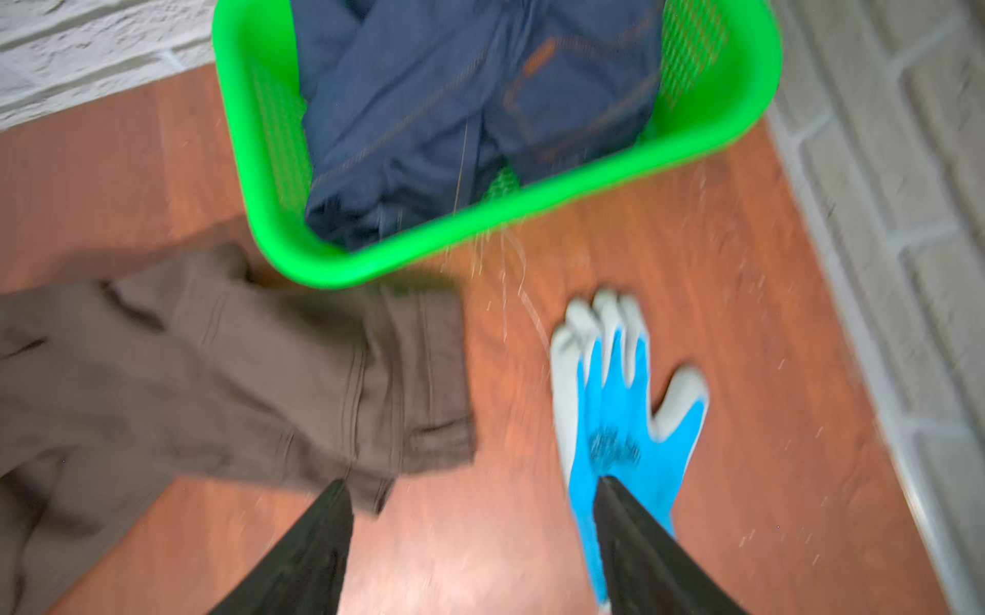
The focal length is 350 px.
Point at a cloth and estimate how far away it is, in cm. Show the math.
Pixel: (442, 88)
Edges: (303, 125), (645, 125)
Span in pixels = 645 - 303 = 342 px
Physical span ≈ 28.9 cm
Distance from the camera = focal length × physical span / span in pixels = 350 × 28.9 / 342 = 29.6 cm
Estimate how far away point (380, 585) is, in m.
0.295
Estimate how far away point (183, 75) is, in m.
0.386
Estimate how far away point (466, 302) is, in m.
0.319
